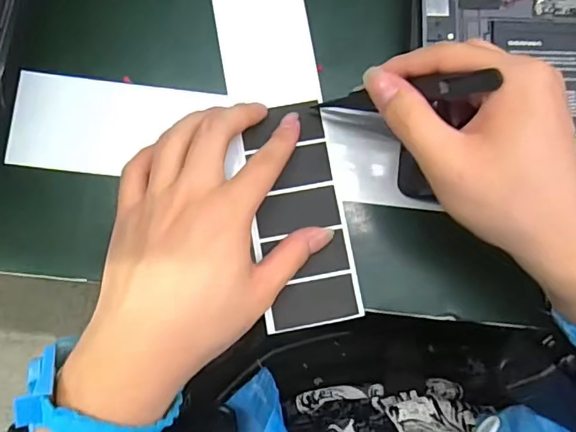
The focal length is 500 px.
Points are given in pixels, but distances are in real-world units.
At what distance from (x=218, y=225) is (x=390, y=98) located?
0.339 feet

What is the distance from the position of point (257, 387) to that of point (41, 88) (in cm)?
24.2

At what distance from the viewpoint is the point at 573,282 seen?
0.23 m

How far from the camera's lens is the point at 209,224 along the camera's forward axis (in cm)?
24.4

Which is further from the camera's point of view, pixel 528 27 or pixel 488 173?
pixel 528 27

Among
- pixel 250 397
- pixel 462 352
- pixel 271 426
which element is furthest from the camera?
pixel 462 352

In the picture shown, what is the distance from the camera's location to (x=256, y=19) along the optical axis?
312 millimetres

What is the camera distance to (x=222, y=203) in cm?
24.8

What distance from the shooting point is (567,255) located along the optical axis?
0.23 meters

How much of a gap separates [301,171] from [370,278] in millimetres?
76

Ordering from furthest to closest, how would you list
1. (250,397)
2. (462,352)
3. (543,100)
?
(462,352) > (250,397) > (543,100)

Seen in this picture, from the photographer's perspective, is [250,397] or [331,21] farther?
[250,397]

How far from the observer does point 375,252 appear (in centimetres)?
30.6

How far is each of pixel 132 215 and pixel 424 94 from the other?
160 mm

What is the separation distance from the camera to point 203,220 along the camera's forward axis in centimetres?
24.5

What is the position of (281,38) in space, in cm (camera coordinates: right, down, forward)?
(-0.4, -11.2, 31.2)

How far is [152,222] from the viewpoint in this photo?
25.4cm

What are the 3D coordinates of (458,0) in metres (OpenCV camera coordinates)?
(0.100, -0.128, 0.291)

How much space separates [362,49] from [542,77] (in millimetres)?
122

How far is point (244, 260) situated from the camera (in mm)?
254

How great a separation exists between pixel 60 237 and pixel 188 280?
11.2 centimetres

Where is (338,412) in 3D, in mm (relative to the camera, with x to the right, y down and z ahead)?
(36, 138, 367)
